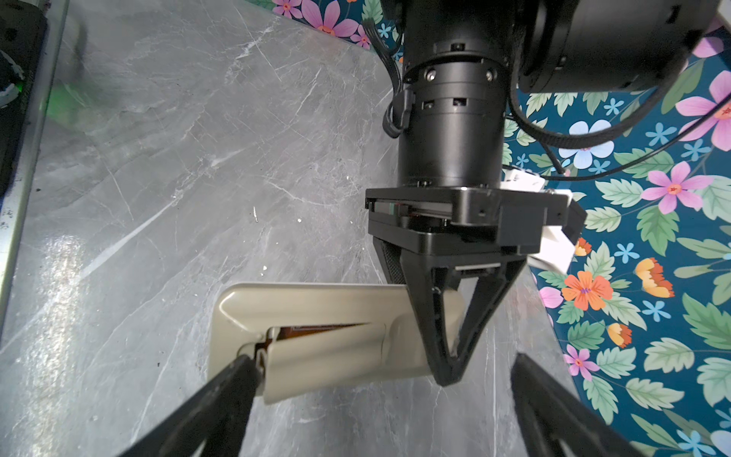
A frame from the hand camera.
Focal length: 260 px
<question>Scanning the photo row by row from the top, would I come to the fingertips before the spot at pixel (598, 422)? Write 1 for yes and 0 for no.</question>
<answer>1</answer>
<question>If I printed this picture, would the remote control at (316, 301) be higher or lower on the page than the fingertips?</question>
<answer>Higher</answer>
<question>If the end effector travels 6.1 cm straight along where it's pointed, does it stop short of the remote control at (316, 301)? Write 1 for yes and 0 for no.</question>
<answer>0</answer>
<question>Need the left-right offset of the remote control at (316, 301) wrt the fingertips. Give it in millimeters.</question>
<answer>Left: 29 mm</answer>
